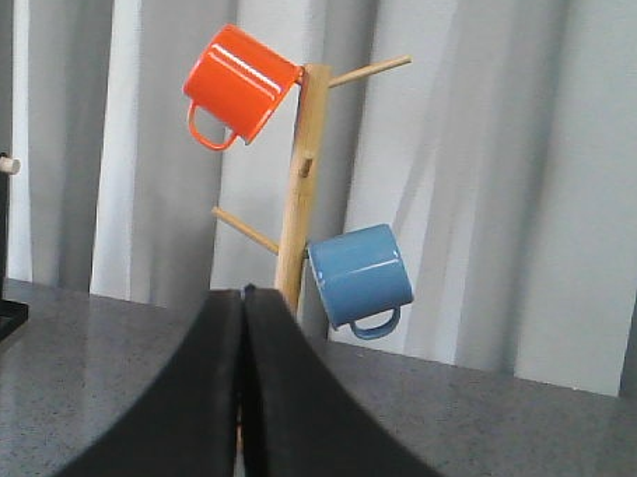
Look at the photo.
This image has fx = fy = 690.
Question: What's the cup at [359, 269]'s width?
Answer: 6.8 cm.

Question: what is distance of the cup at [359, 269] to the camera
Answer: 53.0 cm.

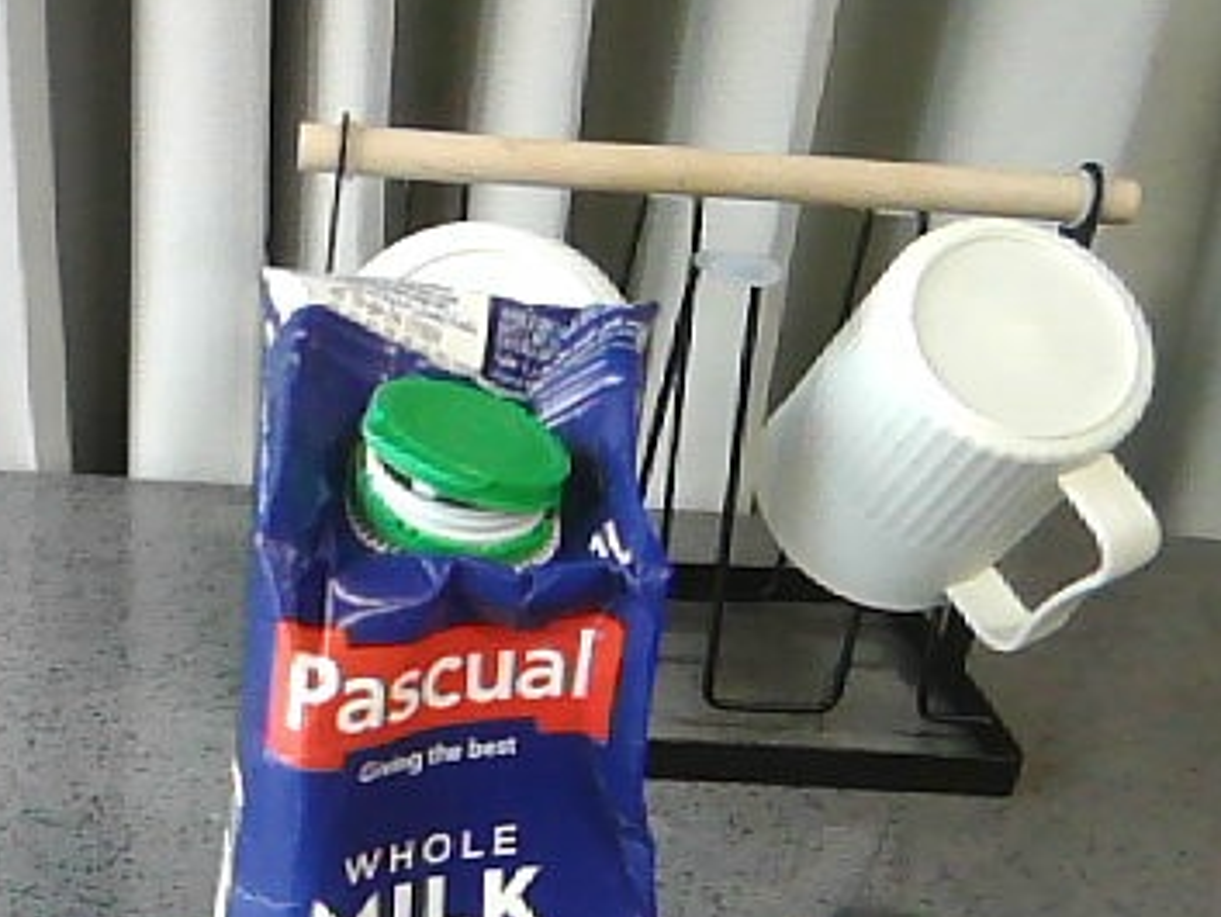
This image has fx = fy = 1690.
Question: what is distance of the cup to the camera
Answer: 44.1 cm.

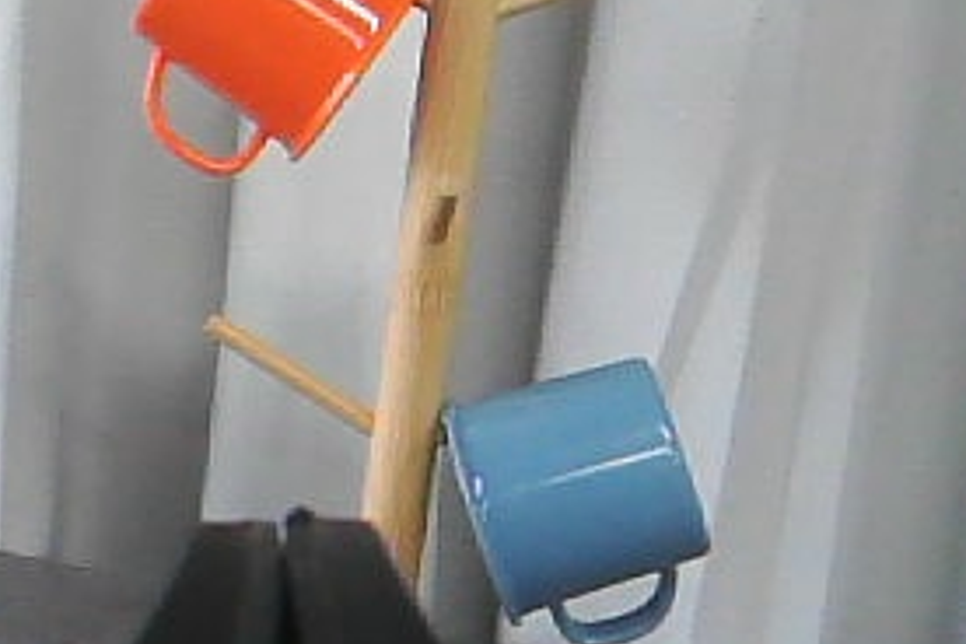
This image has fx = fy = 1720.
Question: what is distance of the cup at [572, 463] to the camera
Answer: 53.1 cm.

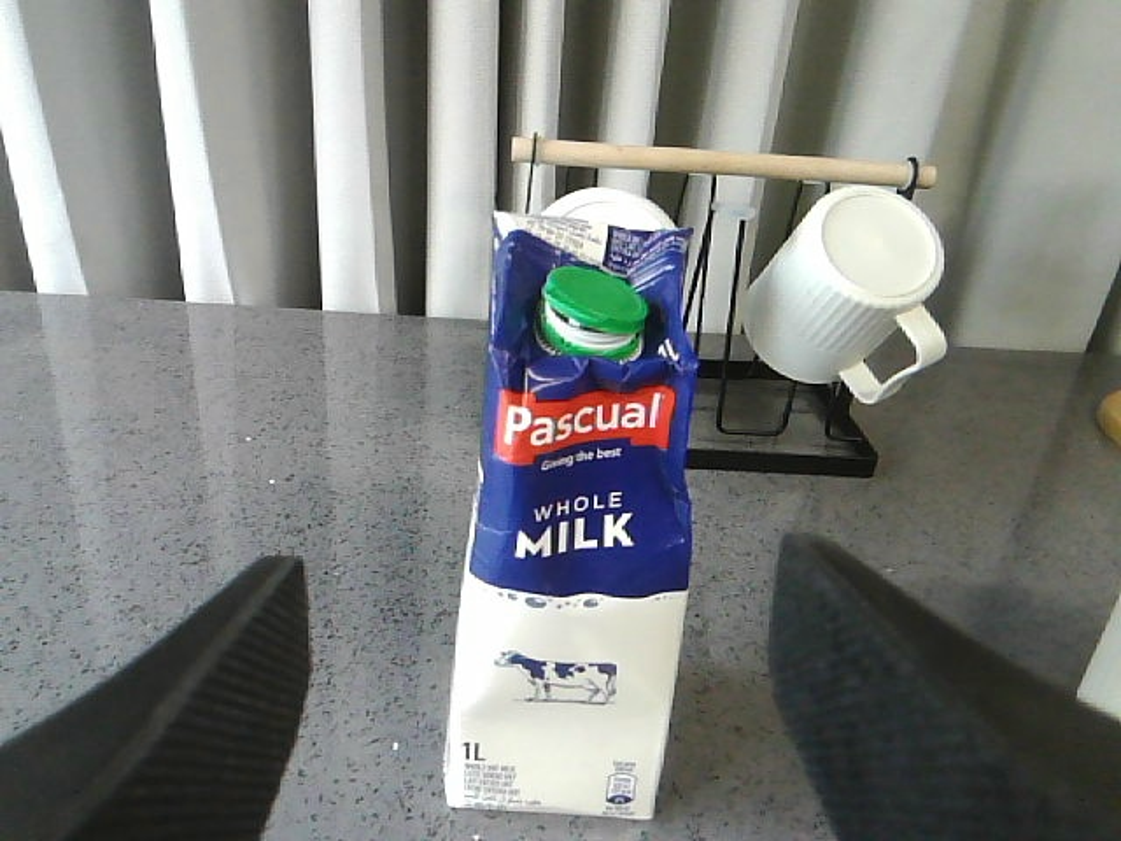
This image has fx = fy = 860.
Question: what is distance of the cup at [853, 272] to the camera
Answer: 44.1 cm.

